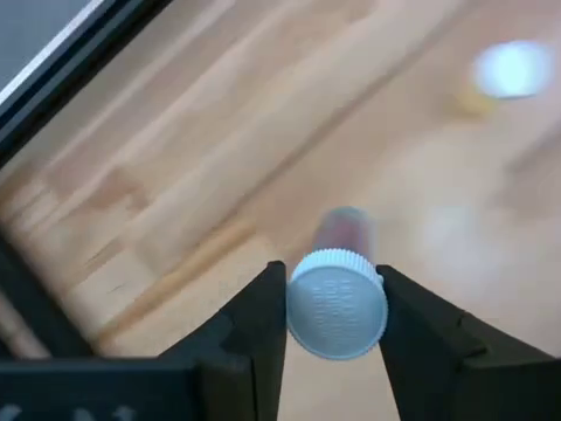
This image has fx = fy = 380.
**Question:** Does the gap between the lens and the spot at (393, 256) exceed 12cm? Answer yes or no.
**Answer:** yes

**Question:** Depth of the spot at (523, 297) minus depth of the white-capped bottle near (337, 306)? No need to be exact.
**Answer:** 15cm

**Question:** Depth to the spot at (62, 118), please. No need to be exact.
**Answer:** 29cm

